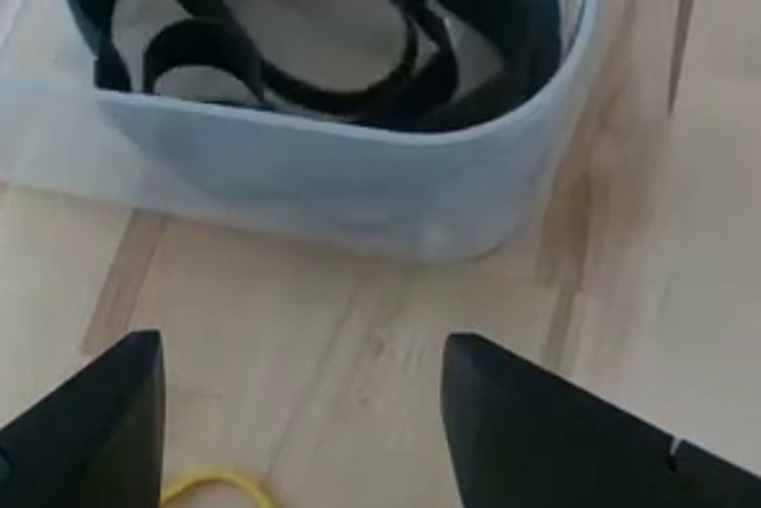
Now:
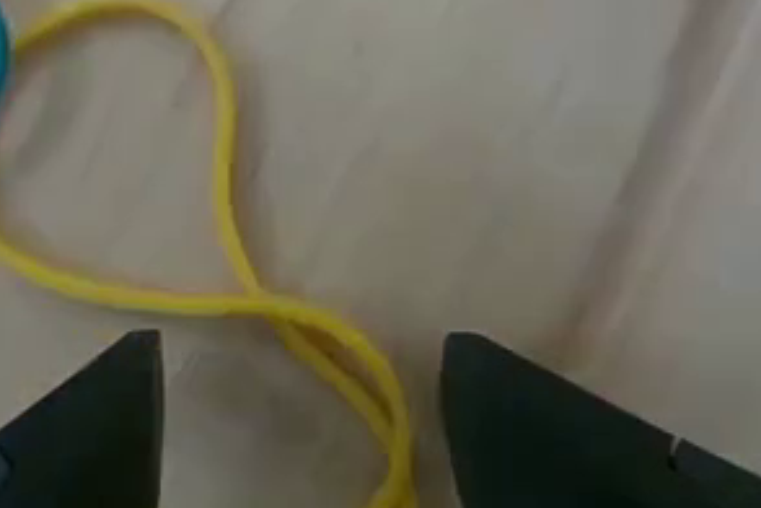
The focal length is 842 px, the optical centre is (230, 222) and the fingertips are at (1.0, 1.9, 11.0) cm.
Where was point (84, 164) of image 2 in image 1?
out of view
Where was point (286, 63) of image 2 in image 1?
[307, 500]
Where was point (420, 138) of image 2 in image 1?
out of view
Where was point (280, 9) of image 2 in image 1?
[299, 470]
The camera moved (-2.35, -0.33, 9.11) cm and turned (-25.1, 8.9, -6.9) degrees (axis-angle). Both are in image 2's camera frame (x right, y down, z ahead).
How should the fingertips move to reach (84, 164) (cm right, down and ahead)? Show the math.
Match in image 1: out of view, so can't triangulate
Depth ≈ 11.5 cm
Right of the camera = (x - centre x) × depth / focal length = (84 - 230) × 11.5 / 842 = -2.0 cm
Down from the camera = (y - centre y) × depth / focal length = (164 - 222) × 11.5 / 842 = -0.8 cm
From the fingertips = (right, down, depth) - fingertips = (-2.0, -0.8, 11.5) - (1.0, 1.9, 11.0) = (-3.0, -2.7, 0.5) cm
Would the fingertips close on that exact spot? no
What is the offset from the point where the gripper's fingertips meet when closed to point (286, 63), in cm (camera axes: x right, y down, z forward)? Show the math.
Match in image 1: (307, 500)
Lens distortion: small
Without the rotation = (307, 500) rotated by (25.1, -8.9, 6.9) degrees = (163, 120)
Shift in x = 163 - 286 = -123 px
Pixels from centre = 163 - 230 = -67 px
Depth = (focal length × move right - pixels from centre × move ahead) / shift = (842 × (-2.35) - (-67) × 9.11) / (-123) = (-1978.7 - (-610.37)) / (-123) = -1368.33 / (-123) = 11.1 cm
Right of the camera = (x - centre x) × depth / focal length = (286 - 230) × 11.1 / 842 = 0.7 cm
Down from the camera = (y - centre y) × depth / focal length = (63 - 222) × 11.1 / 842 = -2.1 cm
From the fingertips = (right, down, depth) - fingertips = (0.7, -2.1, 11.1) - (1.0, 1.9, 11.0) = (-0.3, -4.0, 0.1) cm
Would the fingertips close on that exact spot? no
